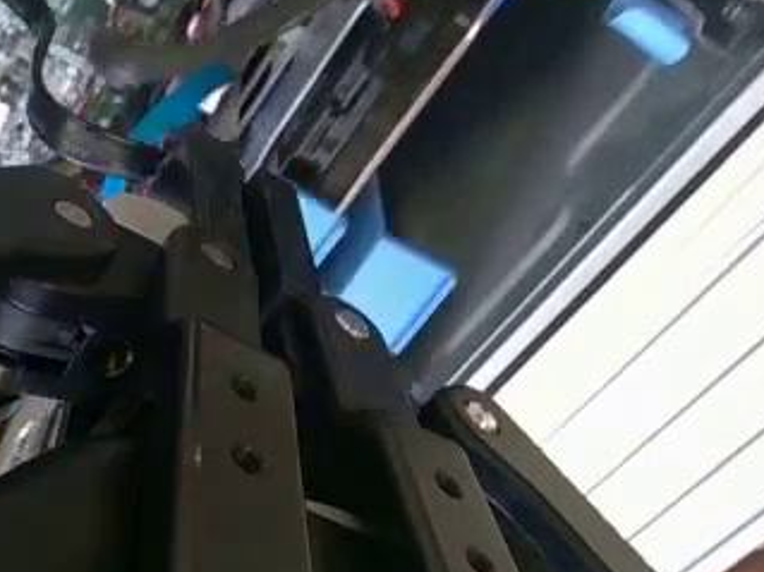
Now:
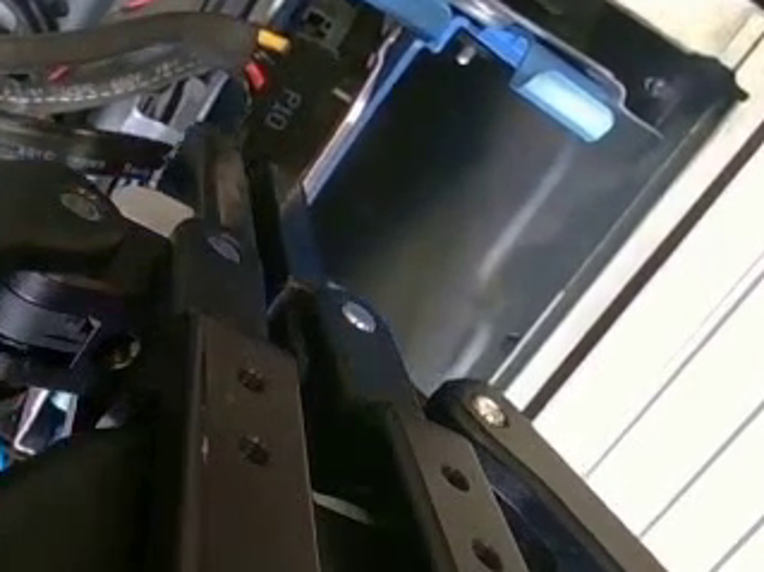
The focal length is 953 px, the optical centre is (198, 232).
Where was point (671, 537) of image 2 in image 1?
[731, 398]
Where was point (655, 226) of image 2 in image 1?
[715, 136]
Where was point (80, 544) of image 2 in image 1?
on the gripper
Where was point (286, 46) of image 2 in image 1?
out of view
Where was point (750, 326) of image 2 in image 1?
out of view
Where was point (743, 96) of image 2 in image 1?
out of view
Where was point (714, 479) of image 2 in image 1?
out of view
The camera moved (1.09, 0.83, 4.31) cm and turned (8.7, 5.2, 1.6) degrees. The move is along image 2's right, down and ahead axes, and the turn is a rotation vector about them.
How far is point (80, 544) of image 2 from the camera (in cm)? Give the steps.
In image 1: it moves with the camera, so can't triangulate
Depth ~ 7.7 cm
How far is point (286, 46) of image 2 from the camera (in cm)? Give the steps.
In image 1: out of view, so can't triangulate
Depth ~ 15.2 cm
